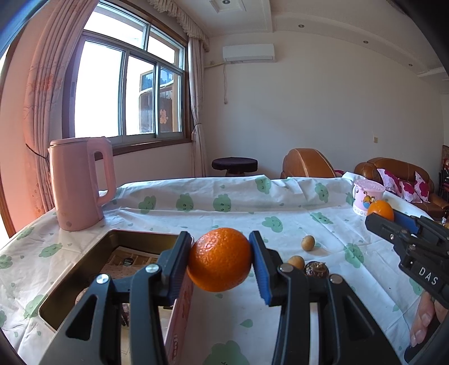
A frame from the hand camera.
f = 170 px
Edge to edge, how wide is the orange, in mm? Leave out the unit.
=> 39
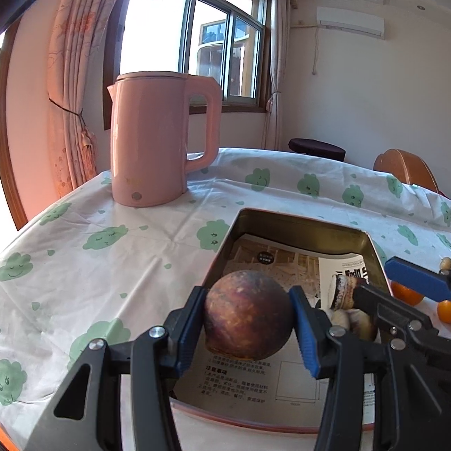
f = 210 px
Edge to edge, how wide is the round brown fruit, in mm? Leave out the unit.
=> 43
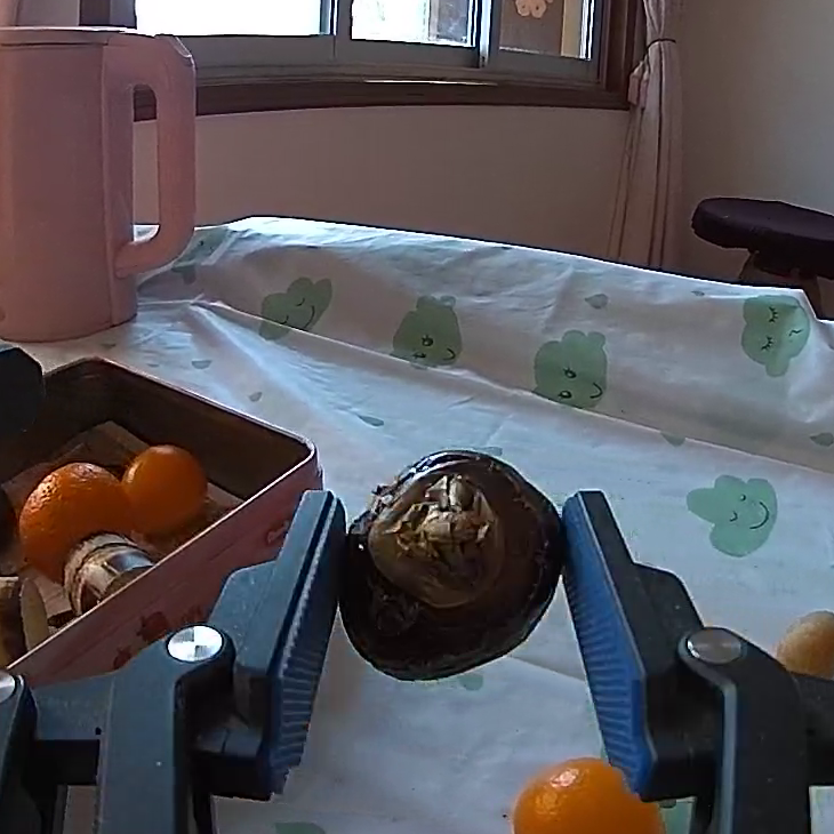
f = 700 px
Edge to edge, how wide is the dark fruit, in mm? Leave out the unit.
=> 34
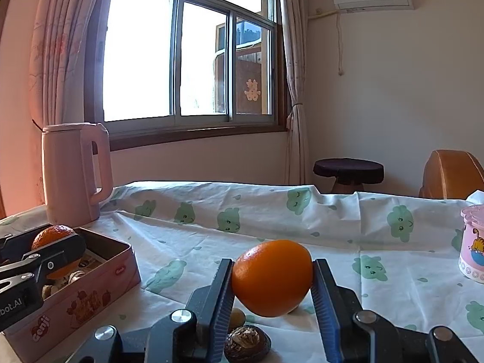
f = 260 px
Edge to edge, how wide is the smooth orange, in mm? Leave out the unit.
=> 36
